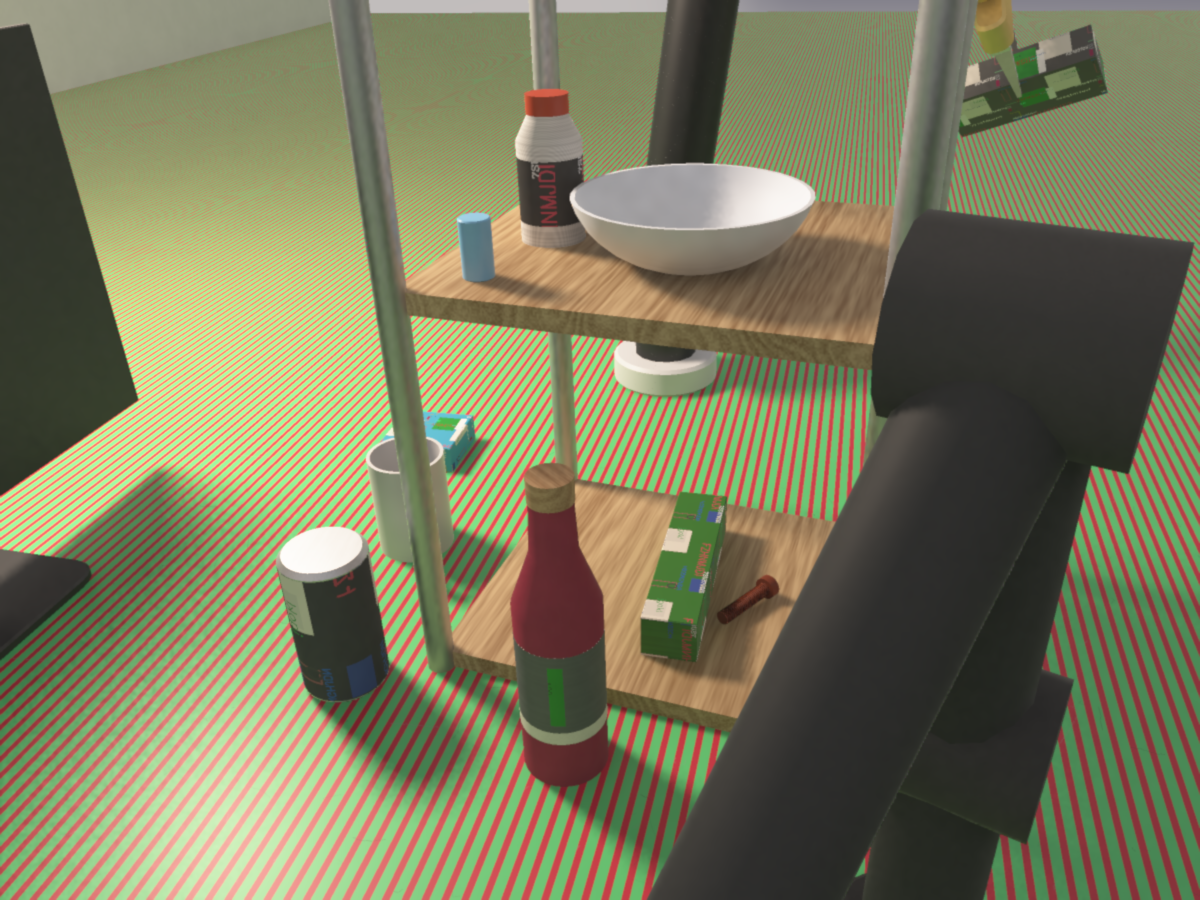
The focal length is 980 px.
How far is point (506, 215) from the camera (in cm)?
77.0
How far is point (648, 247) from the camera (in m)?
0.598
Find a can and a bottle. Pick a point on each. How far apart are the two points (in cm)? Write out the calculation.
Can: at (334, 613), depth ≈ 70.5 cm
Bottle: at (559, 639), depth ≈ 60.9 cm
Offset across the image ≈ 16.5 cm
Depth offset = 70.5 - 60.9 = 9.6 cm
Straight-line distance = sqrt(offset across the image^2 + depth offset^2) = sqrt(16.5^2 + 9.6^2) = 19.1 cm
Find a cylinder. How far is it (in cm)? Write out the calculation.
Location: (476, 247)
Edge pixels: (473, 213), (479, 281)
Apparent span = sqrt((479 - 473)^2 + (281 - 213)^2) = 68 px
Actual span ≈ 4.3 cm
Depth = focal length * actual span / apparent span = 980 * 4.3 / 68 = 62.0 cm
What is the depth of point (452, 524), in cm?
93.4
